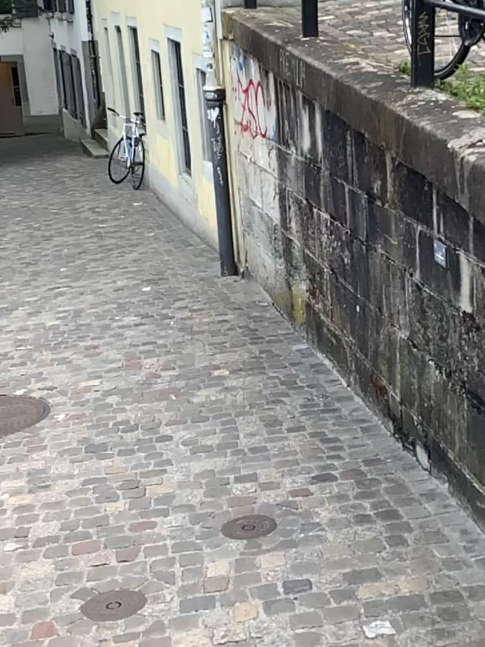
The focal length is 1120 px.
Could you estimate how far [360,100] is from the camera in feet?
13.8

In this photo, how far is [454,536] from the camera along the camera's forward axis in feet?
11.7

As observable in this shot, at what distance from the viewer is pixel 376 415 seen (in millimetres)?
4860

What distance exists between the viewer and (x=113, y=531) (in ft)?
12.7

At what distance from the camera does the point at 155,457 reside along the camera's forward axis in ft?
14.9

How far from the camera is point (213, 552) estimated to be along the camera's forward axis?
365 centimetres
